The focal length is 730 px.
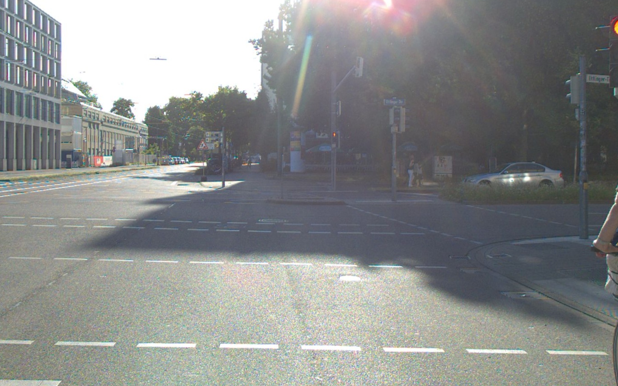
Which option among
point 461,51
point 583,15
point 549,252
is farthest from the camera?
point 583,15

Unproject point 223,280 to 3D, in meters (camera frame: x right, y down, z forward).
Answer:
(-1.13, 1.09, 9.63)

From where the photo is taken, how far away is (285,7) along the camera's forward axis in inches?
2000

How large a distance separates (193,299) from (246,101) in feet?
228

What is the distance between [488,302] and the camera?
859 cm

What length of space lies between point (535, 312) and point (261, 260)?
4789 mm

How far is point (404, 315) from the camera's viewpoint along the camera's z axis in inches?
304

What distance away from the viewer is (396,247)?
1395 cm

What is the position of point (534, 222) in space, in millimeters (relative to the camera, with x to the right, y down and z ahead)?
(5759, 713, 18965)

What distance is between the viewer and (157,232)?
606 inches

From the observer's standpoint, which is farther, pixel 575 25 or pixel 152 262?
pixel 575 25

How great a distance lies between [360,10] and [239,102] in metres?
32.4

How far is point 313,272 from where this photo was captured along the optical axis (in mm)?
10466

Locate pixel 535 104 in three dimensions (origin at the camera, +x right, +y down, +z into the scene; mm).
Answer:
(13277, -4945, 43246)

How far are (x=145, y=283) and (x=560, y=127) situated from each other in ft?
121

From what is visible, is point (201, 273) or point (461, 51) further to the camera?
point (461, 51)

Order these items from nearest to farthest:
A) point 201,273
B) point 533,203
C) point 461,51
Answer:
point 201,273, point 533,203, point 461,51

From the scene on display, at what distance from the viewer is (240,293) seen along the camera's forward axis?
8568 mm

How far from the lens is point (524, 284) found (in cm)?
1005

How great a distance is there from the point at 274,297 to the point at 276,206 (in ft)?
47.8

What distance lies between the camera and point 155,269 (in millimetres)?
10323

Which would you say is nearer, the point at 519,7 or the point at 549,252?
the point at 549,252

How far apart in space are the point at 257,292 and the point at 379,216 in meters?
11.7
